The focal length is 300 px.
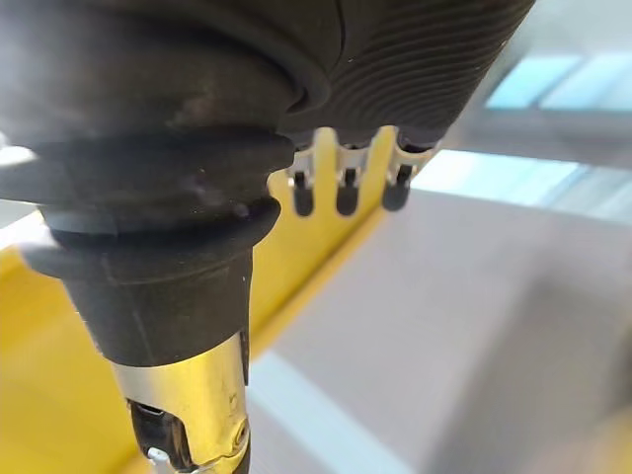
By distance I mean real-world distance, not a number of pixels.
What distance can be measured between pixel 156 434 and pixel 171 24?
3.67 inches

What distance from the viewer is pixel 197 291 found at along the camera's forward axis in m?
0.068

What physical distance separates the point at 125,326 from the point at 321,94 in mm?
69

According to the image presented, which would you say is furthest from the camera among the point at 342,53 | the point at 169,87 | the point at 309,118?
the point at 309,118

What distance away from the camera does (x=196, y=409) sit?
80 millimetres

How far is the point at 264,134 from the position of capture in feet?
0.209

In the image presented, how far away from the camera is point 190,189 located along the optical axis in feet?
0.175

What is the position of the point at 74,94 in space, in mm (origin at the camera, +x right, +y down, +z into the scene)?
(-35, -23, 45)

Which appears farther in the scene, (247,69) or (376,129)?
(376,129)

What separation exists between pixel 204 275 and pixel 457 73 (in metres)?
0.085

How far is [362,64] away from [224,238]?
0.056 m

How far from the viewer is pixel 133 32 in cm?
4.4

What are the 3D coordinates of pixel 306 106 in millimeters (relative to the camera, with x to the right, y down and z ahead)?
(0, -34, 71)

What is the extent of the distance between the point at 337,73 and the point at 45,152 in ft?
0.206

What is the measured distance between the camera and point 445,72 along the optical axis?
0.263 ft

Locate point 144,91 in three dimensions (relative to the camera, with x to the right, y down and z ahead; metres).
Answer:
(-0.025, -0.024, 0.046)

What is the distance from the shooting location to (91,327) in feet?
0.229

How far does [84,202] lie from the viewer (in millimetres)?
51

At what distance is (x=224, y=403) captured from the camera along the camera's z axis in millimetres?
84

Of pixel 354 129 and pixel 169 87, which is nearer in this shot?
pixel 169 87

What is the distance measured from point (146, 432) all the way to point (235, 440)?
26 mm

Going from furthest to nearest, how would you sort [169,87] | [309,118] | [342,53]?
[309,118]
[342,53]
[169,87]

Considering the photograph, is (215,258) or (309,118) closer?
(215,258)
